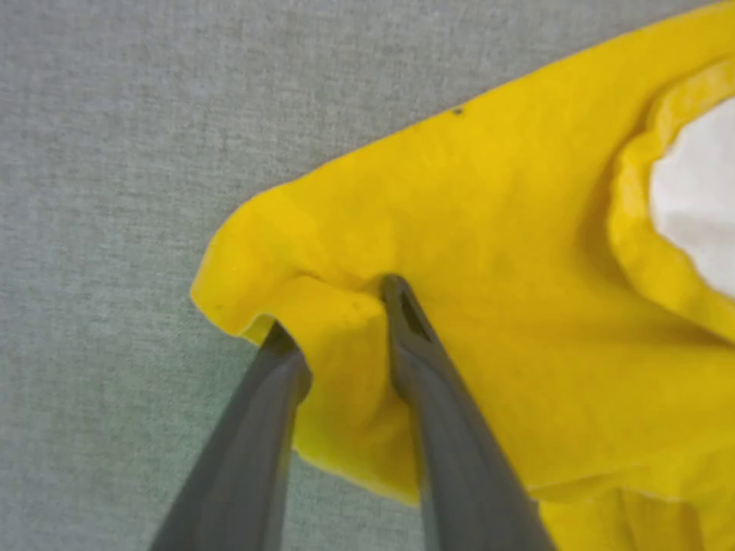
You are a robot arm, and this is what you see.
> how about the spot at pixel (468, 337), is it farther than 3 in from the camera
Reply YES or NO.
YES
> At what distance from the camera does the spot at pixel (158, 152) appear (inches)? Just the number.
3.4
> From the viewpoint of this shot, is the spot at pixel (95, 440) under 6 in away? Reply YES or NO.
YES
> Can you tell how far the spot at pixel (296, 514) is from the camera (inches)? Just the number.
4.3
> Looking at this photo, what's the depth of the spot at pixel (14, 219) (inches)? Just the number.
3.5
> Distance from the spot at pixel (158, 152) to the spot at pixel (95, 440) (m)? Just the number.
0.085
